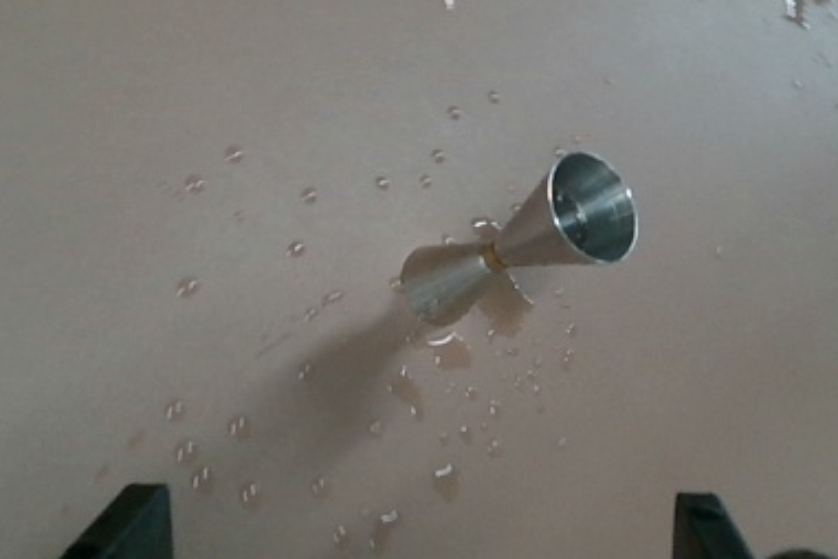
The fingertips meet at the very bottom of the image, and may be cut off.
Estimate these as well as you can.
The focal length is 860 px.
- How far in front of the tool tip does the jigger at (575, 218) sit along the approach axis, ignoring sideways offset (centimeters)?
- Around 18.4 centimeters to go.
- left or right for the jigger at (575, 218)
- Right, I think.
